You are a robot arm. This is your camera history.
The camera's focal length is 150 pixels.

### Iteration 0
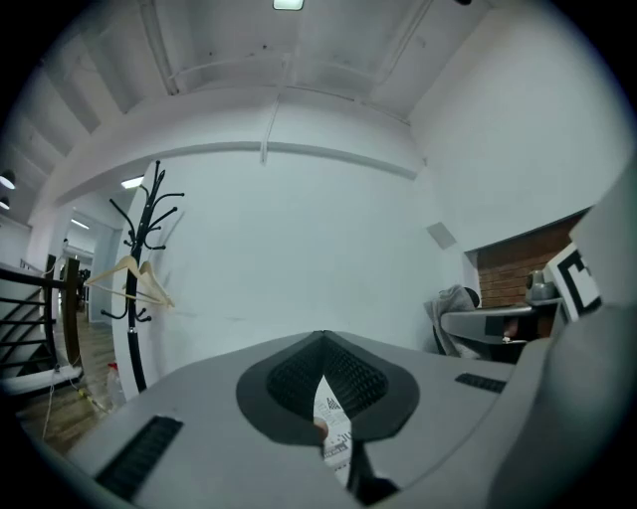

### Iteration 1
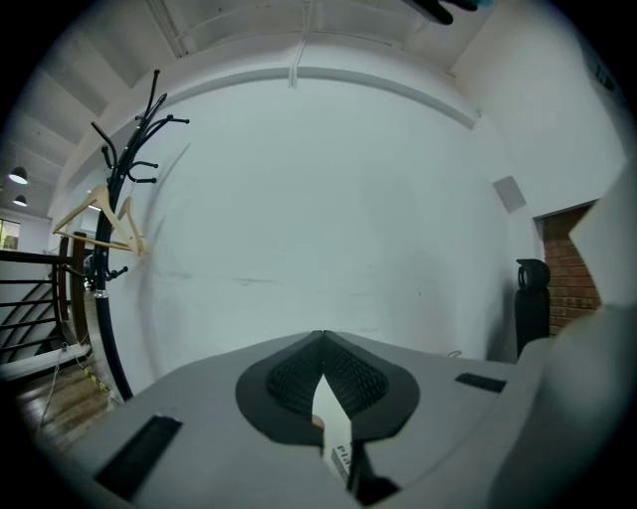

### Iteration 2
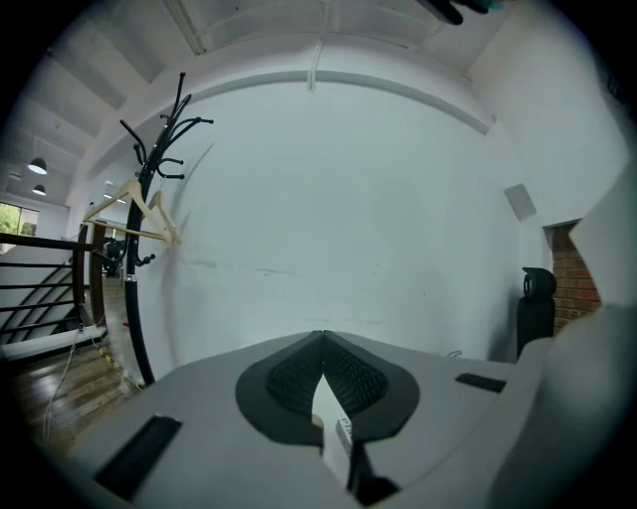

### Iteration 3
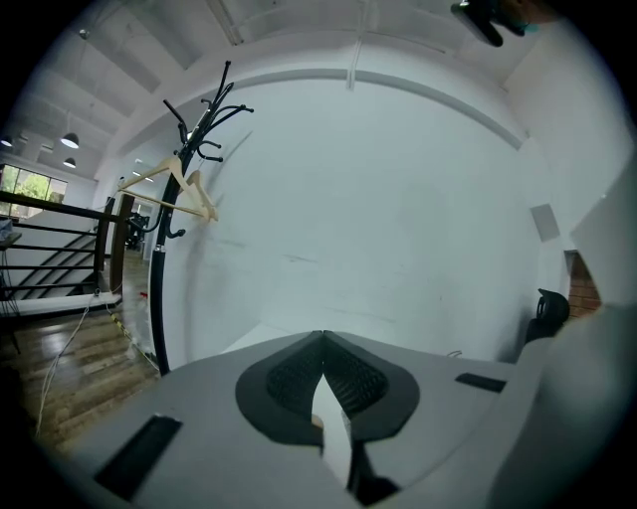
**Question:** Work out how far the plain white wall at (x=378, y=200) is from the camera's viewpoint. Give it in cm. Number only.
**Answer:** 53.6

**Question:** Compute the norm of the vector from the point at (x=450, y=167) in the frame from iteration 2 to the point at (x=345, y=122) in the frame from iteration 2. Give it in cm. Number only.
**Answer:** 55.8

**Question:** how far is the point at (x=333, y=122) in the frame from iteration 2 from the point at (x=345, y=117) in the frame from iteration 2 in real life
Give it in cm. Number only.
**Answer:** 7.6

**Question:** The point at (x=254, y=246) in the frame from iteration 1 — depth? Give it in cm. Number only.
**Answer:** 45.1

